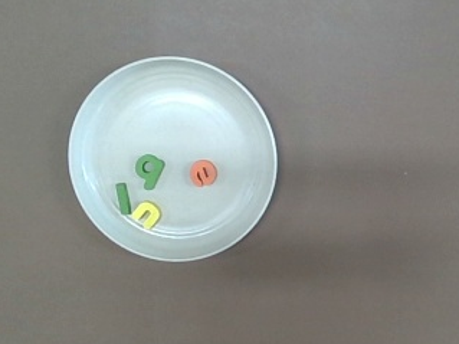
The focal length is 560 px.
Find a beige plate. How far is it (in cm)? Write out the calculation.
Location: (169, 100)
Edges: (68, 159), (276, 159)
Apparent size = 276 - 68 = 208 px
Real size ≈ 19.9 cm
Depth = focal length * real size / apparent size = 560 * 19.9 / 208 = 53.6 cm
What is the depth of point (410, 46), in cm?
53.2
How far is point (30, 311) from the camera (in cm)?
58.3
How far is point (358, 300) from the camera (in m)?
0.576
